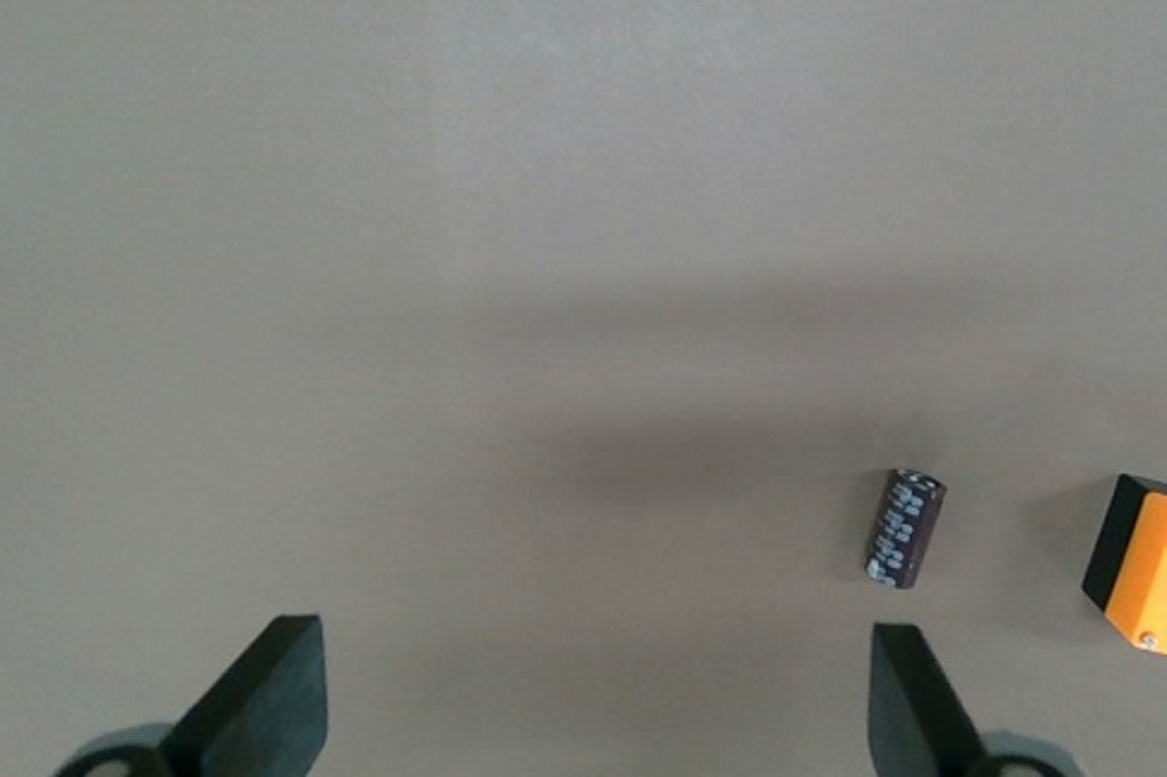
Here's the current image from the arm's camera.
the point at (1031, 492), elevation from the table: 0.000 metres
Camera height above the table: 0.513 metres
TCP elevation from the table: 0.361 metres
